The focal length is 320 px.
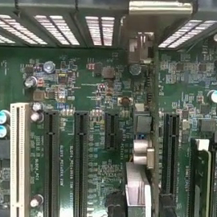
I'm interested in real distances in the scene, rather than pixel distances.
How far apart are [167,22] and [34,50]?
0.116 metres

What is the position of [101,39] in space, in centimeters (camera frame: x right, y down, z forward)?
(-0.4, -3.9, 18.1)

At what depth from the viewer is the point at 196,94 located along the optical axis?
218mm

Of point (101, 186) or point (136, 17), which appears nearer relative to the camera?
point (136, 17)

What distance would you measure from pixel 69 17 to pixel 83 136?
10.7cm

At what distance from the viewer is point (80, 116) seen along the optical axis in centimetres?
21.6

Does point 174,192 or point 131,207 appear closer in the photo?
point 131,207

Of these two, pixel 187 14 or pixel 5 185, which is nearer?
pixel 187 14

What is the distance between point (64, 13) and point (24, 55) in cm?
10.6

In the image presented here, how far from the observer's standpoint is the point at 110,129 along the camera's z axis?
0.214m

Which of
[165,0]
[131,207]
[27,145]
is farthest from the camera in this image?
[27,145]

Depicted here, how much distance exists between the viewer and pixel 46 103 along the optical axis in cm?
21.8

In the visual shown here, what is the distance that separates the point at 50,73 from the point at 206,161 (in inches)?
4.61

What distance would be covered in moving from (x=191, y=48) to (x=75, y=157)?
0.359 feet

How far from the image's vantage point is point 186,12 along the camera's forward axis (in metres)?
0.112

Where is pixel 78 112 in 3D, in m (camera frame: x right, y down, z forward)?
(-0.020, 0.002, 0.215)

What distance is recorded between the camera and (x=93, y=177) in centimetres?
22.1

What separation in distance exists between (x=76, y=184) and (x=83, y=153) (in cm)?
2.2

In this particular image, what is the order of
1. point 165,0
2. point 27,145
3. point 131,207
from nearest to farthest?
point 165,0, point 131,207, point 27,145

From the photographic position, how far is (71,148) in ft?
0.720

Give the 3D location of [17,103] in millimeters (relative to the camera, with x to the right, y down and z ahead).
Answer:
(-59, -3, 207)

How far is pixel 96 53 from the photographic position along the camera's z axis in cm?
21.6

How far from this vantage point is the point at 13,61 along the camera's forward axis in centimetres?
21.6
